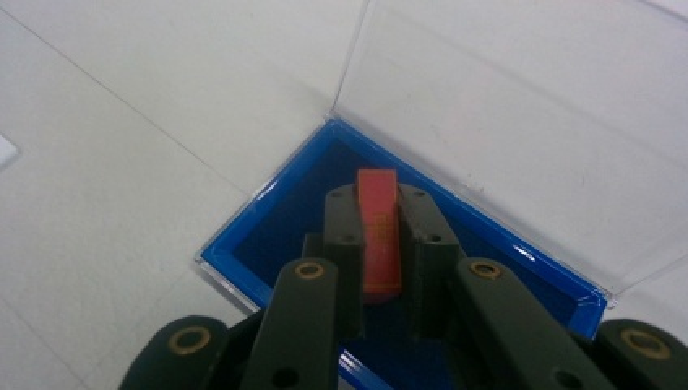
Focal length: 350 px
pixel of the blue ink pad case: 292,236
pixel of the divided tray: Not in frame.
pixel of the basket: Can't see any basket.
the small red stamp z distance from camera (centimetres): 9.4
